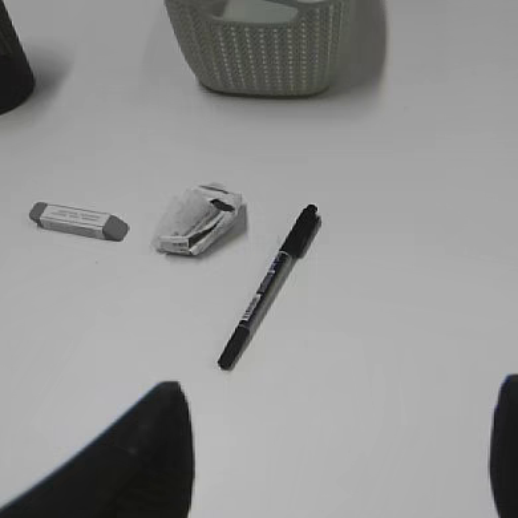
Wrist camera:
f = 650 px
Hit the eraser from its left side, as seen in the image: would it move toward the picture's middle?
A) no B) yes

B

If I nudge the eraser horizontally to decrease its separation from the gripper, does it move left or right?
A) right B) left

A

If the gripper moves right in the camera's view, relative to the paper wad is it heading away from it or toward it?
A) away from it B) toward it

A

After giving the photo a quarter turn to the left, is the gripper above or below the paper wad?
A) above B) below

A

